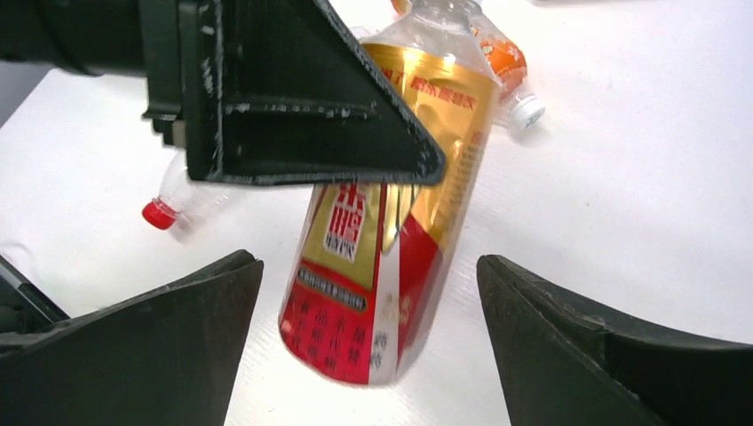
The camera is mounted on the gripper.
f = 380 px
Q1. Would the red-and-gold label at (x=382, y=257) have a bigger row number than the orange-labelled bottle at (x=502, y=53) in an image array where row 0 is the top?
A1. yes

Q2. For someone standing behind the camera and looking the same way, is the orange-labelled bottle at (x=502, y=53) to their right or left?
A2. right

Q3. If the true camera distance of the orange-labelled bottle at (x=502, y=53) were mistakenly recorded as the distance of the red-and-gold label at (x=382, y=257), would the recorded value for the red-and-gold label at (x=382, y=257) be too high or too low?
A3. too high

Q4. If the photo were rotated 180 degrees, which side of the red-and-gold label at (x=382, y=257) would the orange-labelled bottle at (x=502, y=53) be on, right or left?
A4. left

